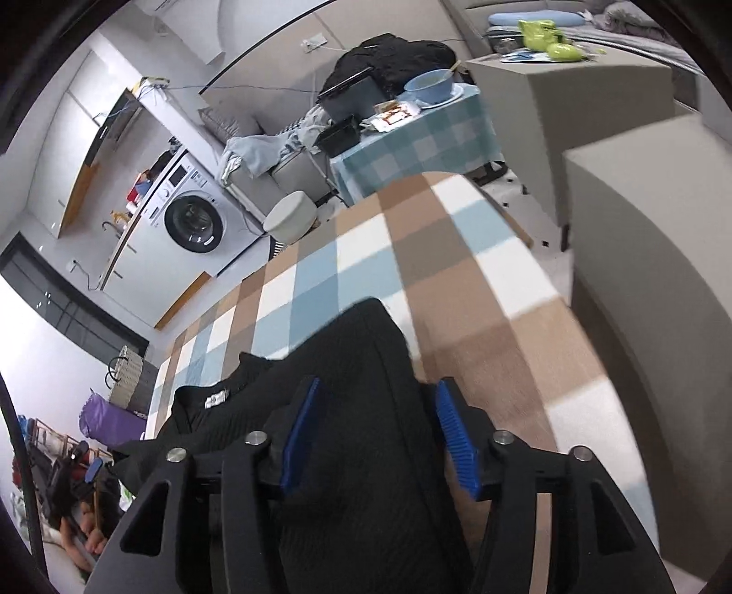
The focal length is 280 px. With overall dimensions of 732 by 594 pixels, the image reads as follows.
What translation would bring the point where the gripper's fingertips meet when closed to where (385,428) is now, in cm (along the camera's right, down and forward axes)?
(0.4, 3.5, 3.7)

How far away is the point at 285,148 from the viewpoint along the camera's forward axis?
4.559 feet

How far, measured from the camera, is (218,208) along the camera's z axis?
1658mm

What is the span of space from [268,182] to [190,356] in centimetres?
149.6

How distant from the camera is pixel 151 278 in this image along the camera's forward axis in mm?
2081

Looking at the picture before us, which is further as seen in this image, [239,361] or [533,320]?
[239,361]

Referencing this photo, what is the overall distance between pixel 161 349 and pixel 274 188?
2065 millimetres

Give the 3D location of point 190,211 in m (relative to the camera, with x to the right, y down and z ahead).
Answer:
(-1.446, -0.795, 1.698)

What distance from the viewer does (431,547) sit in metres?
0.109

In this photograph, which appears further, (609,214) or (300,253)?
(300,253)

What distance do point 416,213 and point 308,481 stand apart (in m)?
0.274

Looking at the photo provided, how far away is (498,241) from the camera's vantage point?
0.709 feet

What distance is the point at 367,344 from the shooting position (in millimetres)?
208

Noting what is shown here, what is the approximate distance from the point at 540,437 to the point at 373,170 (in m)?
0.940

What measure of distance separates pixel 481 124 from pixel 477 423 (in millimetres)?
1033

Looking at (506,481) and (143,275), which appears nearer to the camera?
(506,481)

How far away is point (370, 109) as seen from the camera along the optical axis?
0.989 meters

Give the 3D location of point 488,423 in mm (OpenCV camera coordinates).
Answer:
(37, 36, 84)

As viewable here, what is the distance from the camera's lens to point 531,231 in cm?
76.1

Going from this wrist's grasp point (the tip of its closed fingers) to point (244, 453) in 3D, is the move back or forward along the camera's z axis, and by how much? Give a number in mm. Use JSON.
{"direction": "back", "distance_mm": 62}

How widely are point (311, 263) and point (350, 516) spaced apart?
28.8cm

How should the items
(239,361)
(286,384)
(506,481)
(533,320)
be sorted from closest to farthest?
(506,481)
(533,320)
(286,384)
(239,361)

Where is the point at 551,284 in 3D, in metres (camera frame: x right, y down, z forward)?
(0.123, -0.022, 0.172)

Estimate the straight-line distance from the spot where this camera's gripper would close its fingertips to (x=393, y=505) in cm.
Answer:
7.2

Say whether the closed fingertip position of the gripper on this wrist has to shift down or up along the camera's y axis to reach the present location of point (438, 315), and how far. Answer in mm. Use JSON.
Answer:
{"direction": "up", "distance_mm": 36}

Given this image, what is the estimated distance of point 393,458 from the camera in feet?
0.500

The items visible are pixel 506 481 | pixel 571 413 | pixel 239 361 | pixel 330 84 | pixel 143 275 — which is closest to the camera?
pixel 506 481
